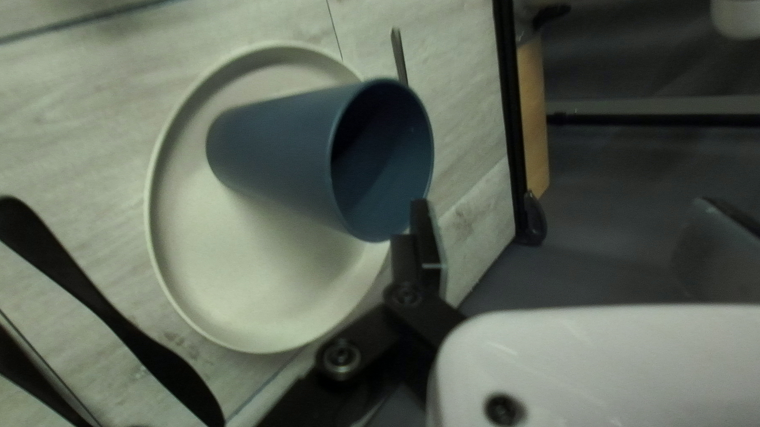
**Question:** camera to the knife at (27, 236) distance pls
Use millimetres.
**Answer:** I'd estimate 244 millimetres.

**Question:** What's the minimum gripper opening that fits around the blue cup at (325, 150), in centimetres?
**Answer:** Approximately 7.8 centimetres.

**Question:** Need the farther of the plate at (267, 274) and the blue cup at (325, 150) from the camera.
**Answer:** The plate is the more distant one.

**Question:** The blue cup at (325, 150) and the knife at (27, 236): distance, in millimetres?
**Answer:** Just about 183 millimetres.

